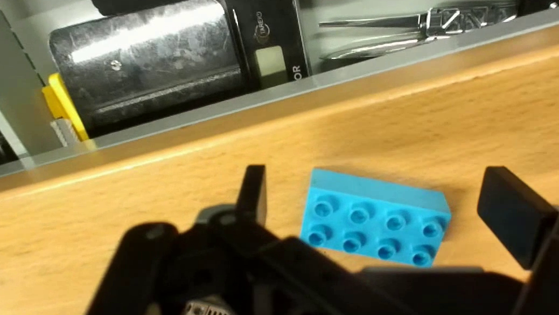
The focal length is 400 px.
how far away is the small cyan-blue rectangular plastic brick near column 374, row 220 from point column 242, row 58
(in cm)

20.0 cm

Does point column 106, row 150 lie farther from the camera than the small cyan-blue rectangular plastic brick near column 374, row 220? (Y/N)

Y

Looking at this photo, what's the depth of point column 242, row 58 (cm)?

It's roughly 33.4 cm from the lens.

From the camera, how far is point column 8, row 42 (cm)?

I'd estimate 36.3 cm.

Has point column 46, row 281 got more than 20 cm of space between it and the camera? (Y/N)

Y

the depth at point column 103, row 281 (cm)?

Depth: 9.0 cm.

